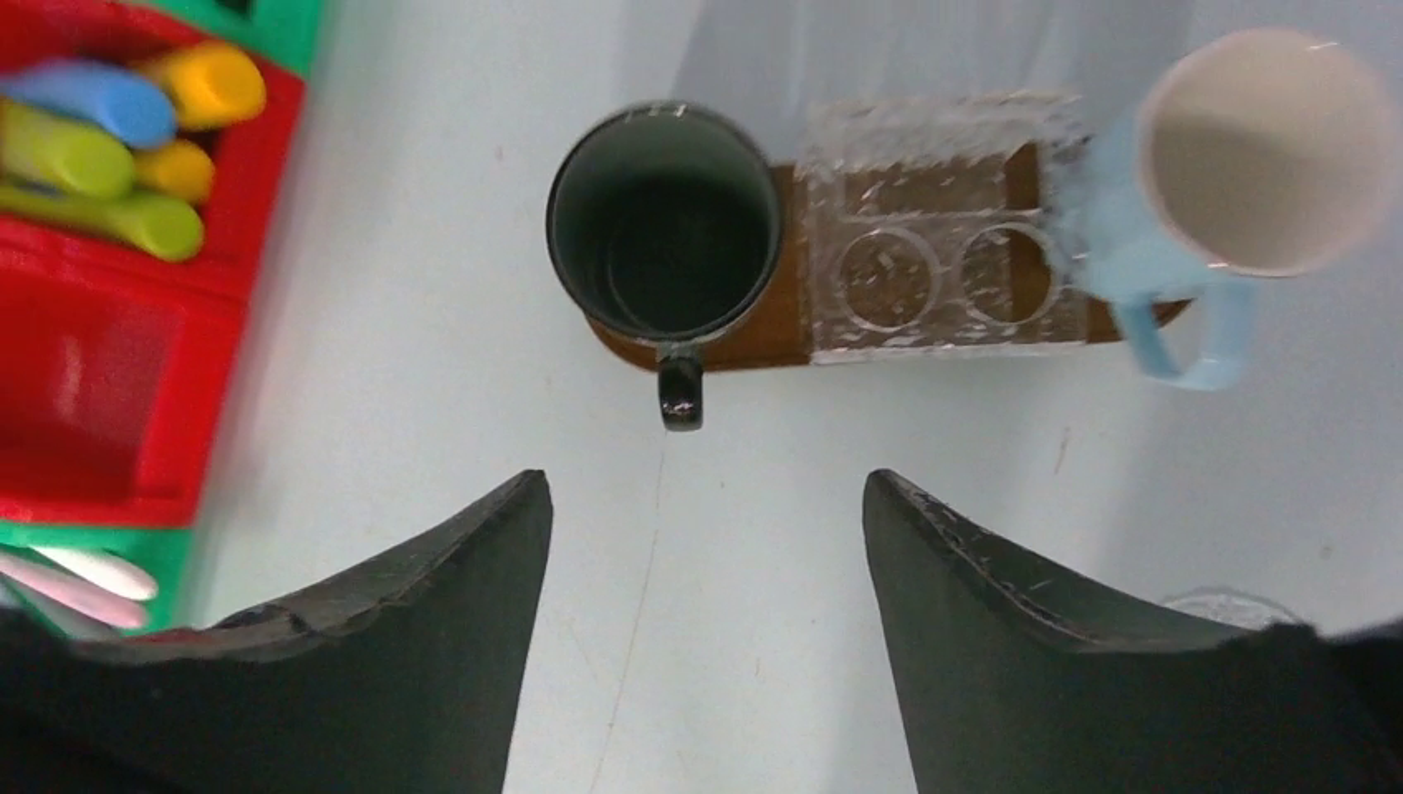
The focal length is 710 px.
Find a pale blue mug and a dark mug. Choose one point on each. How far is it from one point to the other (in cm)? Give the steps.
Pale blue mug: pixel (1244, 166), depth: about 24.2 cm
Dark mug: pixel (664, 219), depth: about 34.8 cm
Offset across the image: about 20.6 cm
Depth offset = 34.8 - 24.2 = 10.6 cm
Distance = sqrt(offset across the image^2 + depth offset^2) = sqrt(20.6^2 + 10.6^2) = 23.2 cm
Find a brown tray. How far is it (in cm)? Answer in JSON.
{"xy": [766, 343], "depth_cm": 34.9}
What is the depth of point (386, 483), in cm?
38.7
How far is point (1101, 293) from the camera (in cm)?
27.9
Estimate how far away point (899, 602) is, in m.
0.12
